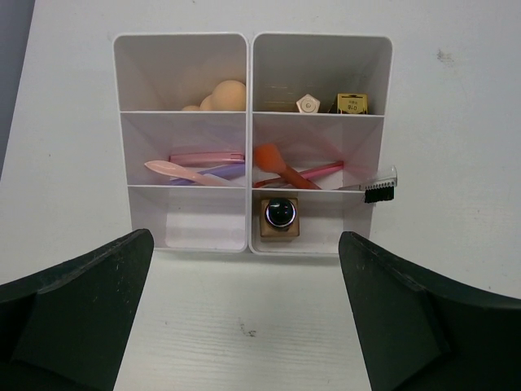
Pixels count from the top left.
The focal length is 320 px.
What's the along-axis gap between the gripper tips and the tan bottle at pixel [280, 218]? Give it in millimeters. 55 millimetres
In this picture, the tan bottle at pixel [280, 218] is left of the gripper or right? right
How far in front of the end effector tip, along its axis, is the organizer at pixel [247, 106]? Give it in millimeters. 108 millimetres
